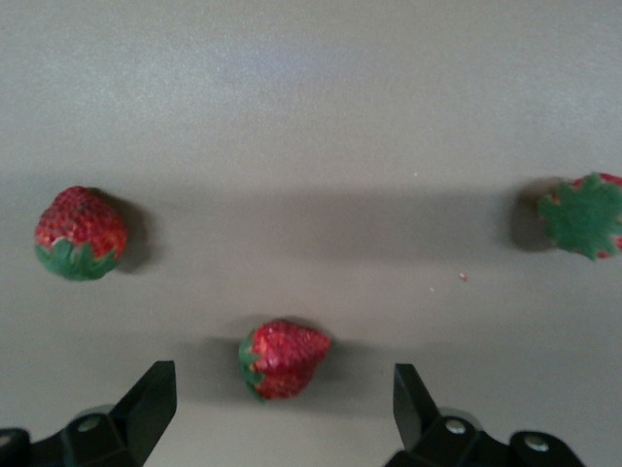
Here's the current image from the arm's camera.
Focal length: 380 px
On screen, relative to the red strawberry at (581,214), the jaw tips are lower.
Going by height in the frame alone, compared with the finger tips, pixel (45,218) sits higher.
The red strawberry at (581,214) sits 13.2 cm from the gripper's fingertips.
